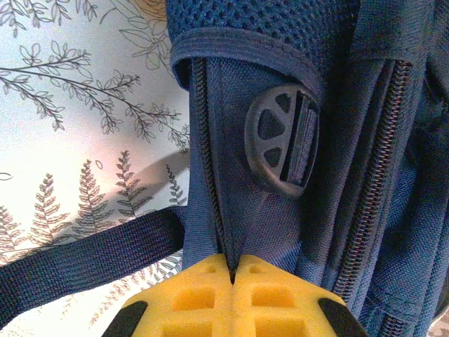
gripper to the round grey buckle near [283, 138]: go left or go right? right
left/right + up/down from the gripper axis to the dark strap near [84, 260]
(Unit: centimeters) left 7.2 and down 2.6
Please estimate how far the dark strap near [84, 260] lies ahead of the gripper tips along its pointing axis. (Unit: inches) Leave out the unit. 1.2
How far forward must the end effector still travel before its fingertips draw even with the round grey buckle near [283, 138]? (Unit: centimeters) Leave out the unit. 1.5
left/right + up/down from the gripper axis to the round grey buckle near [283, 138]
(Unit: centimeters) right 1.6 and up 4.2
